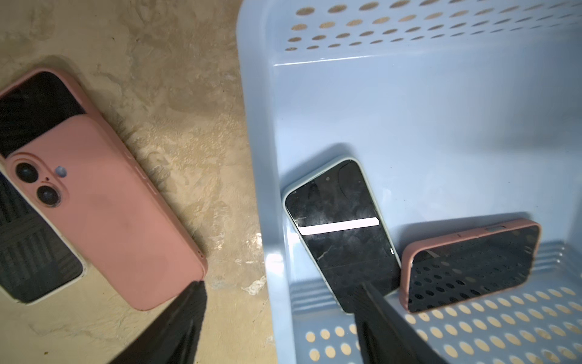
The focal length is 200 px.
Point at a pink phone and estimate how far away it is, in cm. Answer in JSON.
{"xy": [457, 267], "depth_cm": 19.5}
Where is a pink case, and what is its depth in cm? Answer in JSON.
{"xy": [425, 244], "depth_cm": 19.2}
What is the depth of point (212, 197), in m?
0.175
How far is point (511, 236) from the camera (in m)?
0.190
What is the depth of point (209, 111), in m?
0.157
